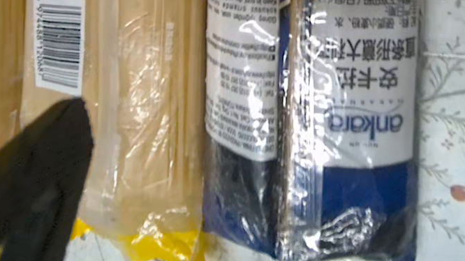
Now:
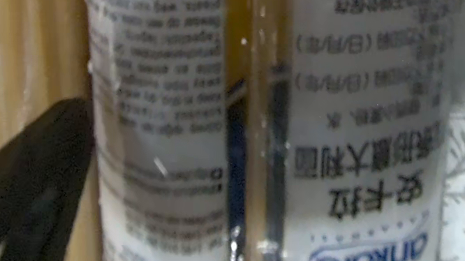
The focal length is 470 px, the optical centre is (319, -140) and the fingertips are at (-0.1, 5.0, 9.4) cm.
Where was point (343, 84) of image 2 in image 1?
out of view
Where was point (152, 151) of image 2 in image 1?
[237, 31]
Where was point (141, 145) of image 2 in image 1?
[231, 27]
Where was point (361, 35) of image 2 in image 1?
out of view
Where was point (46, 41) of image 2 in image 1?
out of view
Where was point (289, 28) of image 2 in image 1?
out of view
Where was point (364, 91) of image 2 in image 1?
[357, 6]
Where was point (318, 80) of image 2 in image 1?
out of view
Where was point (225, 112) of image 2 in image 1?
[279, 11]
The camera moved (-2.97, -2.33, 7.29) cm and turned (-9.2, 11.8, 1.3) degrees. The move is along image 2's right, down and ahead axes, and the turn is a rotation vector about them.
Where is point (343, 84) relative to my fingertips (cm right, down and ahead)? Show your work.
Same point in image 1: out of view, so can't triangulate
Depth by eye ≈ 9.5 cm
Right of the camera ≈ 0.5 cm
Down from the camera ≈ 4.3 cm
Offset = (right, down, depth) − fingertips = (0.5, 4.3, 9.5) − (-0.1, 5.0, 9.4) = (0.6, -0.7, 0.1) cm
Would the fingertips close on that exact spot? yes
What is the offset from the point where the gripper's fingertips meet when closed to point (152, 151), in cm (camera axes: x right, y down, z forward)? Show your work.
Same point in image 1: (237, 31)
Lens distortion: small
Corrected for the turn = (237, 31) rotated by (9.2, -11.8, -1.3) degrees = (141, -41)
Shift in y = -41 − 151 = -192 px
Pixels from centre = -41 − (-140) = 99 px
Depth = (focal length × move down − pixels from centre × move ahead) / shift = (470 × (-2.33) − 99 × 7.29) / (-192) = (-1095.1 − 721.71) / (-192) = -1816.81 / (-192) = 9.5 cm
Right of the camera ≈ -3.4 cm
Down from the camera ≈ 5.5 cm
Offset = (right, down, depth) − fingertips = (-3.4, 5.5, 9.5) − (-0.1, 5.0, 9.4) = (-3.3, 0.5, 0.1) cm
Would the fingertips close on that exact spot? maybe
